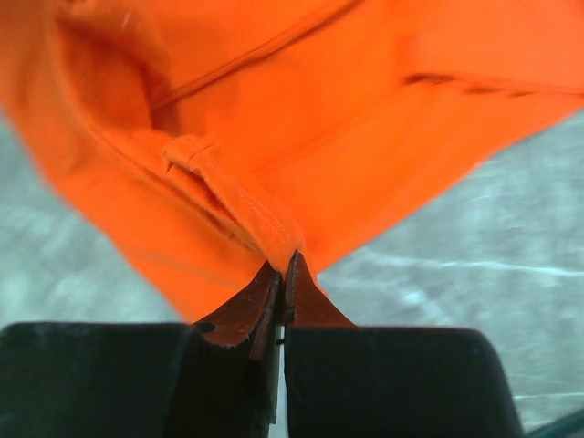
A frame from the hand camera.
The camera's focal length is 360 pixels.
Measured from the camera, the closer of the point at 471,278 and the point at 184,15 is the point at 184,15.
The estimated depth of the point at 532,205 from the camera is 27 centimetres.
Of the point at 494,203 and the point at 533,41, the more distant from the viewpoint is the point at 494,203.
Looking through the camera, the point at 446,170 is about 24 centimetres away.
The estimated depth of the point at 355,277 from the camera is 25 centimetres.
